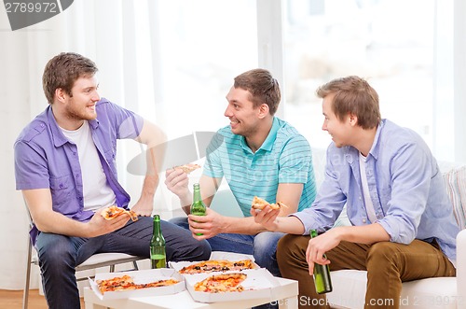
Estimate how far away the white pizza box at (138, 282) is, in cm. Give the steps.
Edge pixels: (90, 288), (184, 280)
True size ≈ 31.0 cm
Size in pixels = √((184 - 90)² + (288 - 280)²) = 94 px
Focal length ≈ 790 px
Depth = focal length · true size / size in pixels = 790 · 31.0 / 94 = 260.5 cm
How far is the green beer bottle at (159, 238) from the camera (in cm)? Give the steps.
Edge pixels: (155, 214), (159, 268)
True size ≈ 20.6 cm
Size in pixels = √((159 - 155)² + (268 - 214)²) = 54 px
Depth = focal length · true size / size in pixels = 790 · 20.6 / 54 = 301.4 cm
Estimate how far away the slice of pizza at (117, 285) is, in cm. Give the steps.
Edge pixels: (97, 287), (133, 281)
True size ≈ 11.7 cm
Size in pixels = √((133 - 97)² + (287 - 281)²) = 36 px
Depth = focal length · true size / size in pixels = 790 · 11.7 / 36 = 256.8 cm
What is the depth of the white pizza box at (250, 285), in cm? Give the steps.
Edge pixels: (187, 290), (279, 282)
True size ≈ 29.0 cm
Size in pixels = √((279 - 187)² + (290 - 282)²) = 92 px
Depth = focal length · true size / size in pixels = 790 · 29.0 / 92 = 249.0 cm
